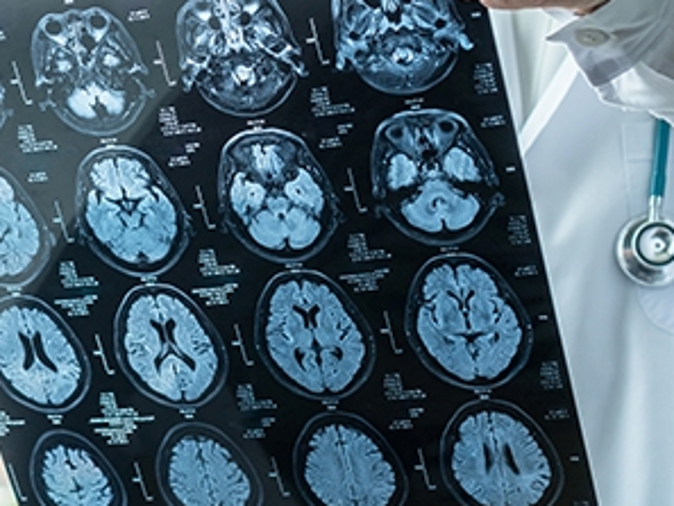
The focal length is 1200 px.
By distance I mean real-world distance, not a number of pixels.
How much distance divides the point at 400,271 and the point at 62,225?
8.9 inches

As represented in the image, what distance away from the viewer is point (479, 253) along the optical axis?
72 cm

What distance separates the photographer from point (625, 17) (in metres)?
0.68

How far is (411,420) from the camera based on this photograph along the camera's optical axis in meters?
0.77

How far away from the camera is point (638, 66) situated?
72cm

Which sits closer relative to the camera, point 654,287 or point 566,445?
point 566,445

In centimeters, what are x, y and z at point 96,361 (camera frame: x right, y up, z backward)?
(-16, -7, -81)

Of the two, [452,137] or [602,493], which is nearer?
[452,137]

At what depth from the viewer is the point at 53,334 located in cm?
81

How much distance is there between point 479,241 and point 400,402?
0.12 meters

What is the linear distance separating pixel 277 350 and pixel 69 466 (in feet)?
0.62

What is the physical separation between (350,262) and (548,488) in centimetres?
19

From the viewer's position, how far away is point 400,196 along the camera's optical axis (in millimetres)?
723

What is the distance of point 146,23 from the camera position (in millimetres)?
715

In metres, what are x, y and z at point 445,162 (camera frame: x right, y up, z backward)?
(0.06, 0.05, -0.70)

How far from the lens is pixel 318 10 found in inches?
27.1

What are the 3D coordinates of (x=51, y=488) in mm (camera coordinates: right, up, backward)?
(-206, -170, -849)

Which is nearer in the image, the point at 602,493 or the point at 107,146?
the point at 107,146

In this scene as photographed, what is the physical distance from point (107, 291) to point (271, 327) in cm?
11

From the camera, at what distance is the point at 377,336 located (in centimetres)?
76

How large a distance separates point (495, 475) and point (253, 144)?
259 mm
